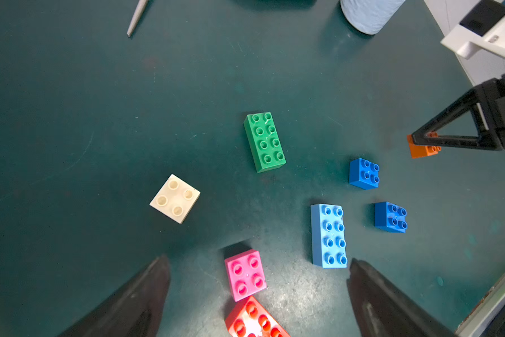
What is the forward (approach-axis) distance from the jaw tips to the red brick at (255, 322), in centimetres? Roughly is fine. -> The red brick at (255, 322) is 3 centimetres ahead.
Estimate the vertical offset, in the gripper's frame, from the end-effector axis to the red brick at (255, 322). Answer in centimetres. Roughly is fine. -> Move 10 centimetres down.
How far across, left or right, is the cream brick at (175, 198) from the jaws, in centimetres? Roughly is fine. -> Looks like 8 centimetres to the left.
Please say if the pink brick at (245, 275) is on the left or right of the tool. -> Confirmed: left.
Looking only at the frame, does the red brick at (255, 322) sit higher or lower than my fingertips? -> The red brick at (255, 322) is lower in the frame.
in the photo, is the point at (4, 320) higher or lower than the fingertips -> In the photo, the point at (4, 320) appears lower than the fingertips.
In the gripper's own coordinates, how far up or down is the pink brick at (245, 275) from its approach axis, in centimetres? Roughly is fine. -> Shift 7 centimetres down.
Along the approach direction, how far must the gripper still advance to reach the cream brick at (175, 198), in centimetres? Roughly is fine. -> About 8 centimetres along the axis.
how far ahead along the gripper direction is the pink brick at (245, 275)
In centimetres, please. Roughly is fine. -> Something like 5 centimetres.
